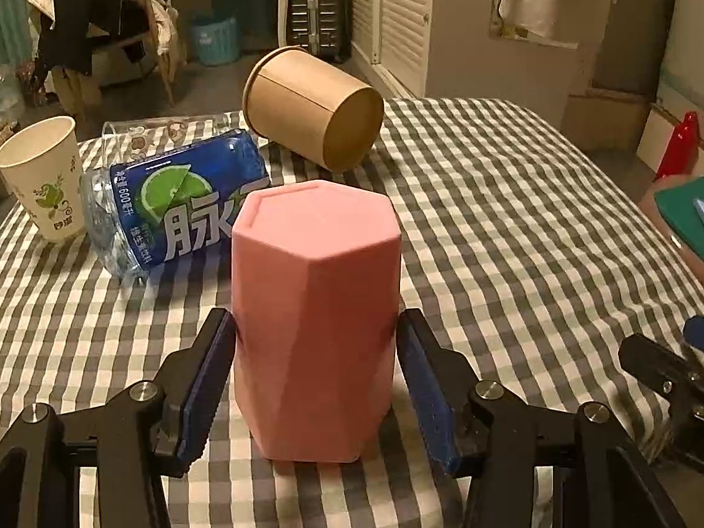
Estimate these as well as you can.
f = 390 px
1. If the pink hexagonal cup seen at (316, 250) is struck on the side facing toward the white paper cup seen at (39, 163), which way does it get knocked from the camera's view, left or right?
right
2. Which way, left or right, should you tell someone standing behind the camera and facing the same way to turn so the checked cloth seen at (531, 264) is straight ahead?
right
